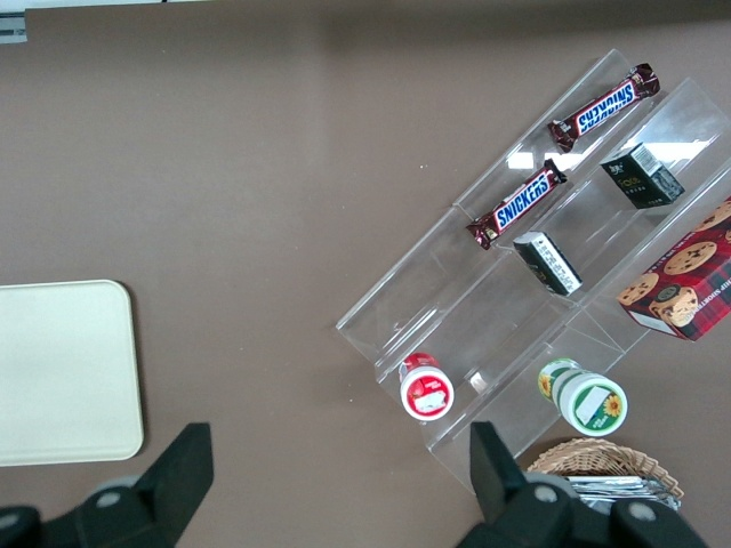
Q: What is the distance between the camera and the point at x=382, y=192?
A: 61.5cm
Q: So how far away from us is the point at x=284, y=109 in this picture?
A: 60.4cm
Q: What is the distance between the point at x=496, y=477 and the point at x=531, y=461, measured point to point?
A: 60.0cm
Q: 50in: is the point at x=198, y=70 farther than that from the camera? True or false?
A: false
